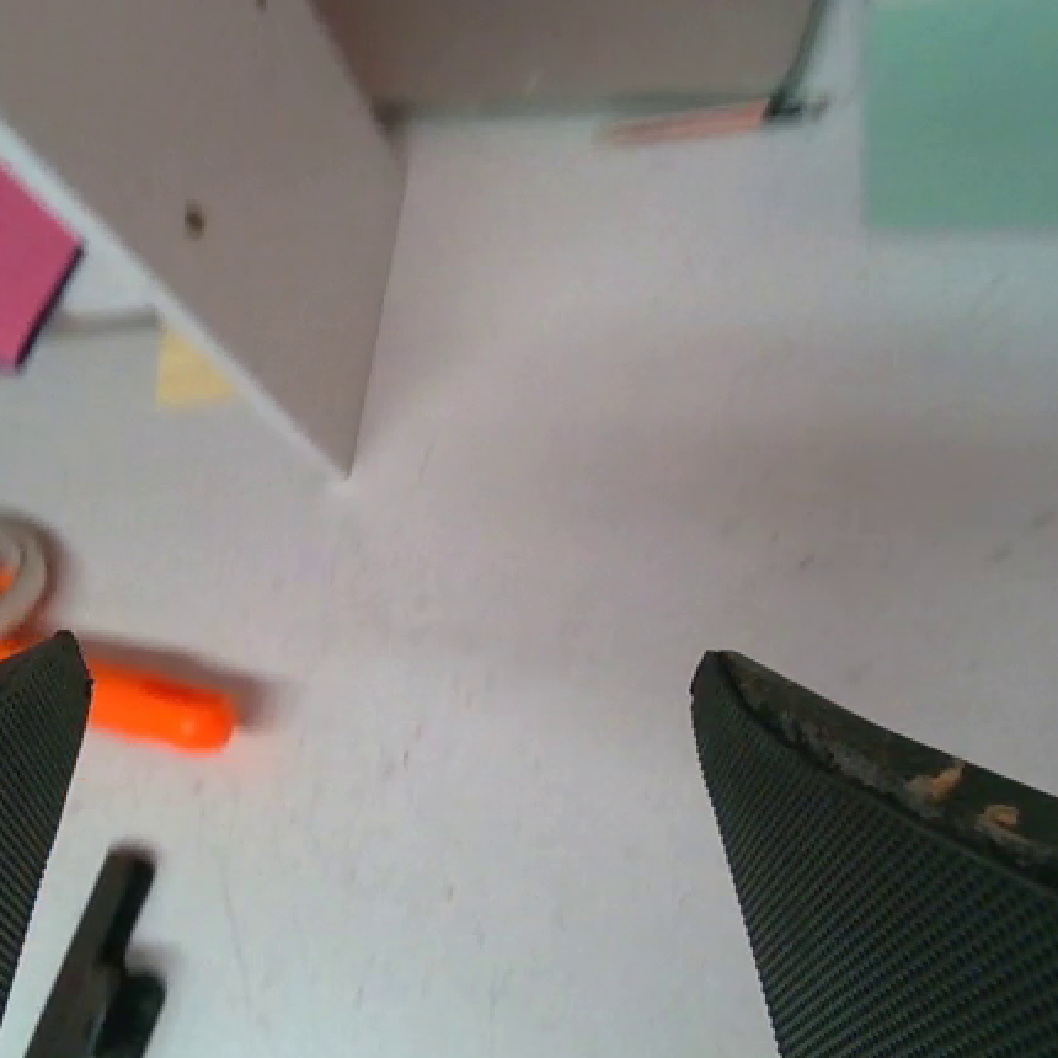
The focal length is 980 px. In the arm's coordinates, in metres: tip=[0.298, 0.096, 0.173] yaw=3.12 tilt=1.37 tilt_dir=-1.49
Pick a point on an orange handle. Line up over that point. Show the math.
Orange handle: pixel (136, 702)
Going straight down, the gripper lands at: (618, 847)
Error right in the image ~ -0.156 m
Error up in the image ~ 0.053 m
Image right, in the arm's axes = (cos(yaw), sin(yaw)) = (cos(3.12), sin(3.12)) = (-1.000, 0.022)
Image up, in the arm's axes = (-sin(yaw), cos(yaw)) = (-0.022, -1.000)
Move = error right * image right + error up * image up = -0.156 * (-1.000, 0.022) + 0.053 * (-0.022, -1.000) = (0.155, -0.056) m
New position = tip + move = (0.298, 0.096) + (0.155, -0.056) = (0.453, 0.040) m
Distance to move = sqrt(0.155**2 + (-0.056)**2) = 0.165 m
Lined up before moving (within 0.02 m)? 0.165 >= 0.02, so no
